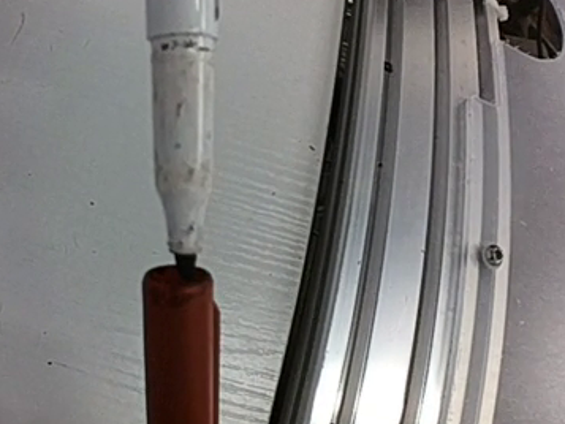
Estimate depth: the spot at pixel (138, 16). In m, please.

Approximately 0.231 m.

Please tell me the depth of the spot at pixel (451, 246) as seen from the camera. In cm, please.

Approximately 23.6 cm.

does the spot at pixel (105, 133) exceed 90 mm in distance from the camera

Yep.

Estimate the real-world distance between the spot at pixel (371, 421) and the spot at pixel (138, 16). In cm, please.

Approximately 20.2 cm.

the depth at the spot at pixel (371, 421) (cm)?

Approximately 20.0 cm.

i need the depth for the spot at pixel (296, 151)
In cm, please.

Approximately 23.8 cm.

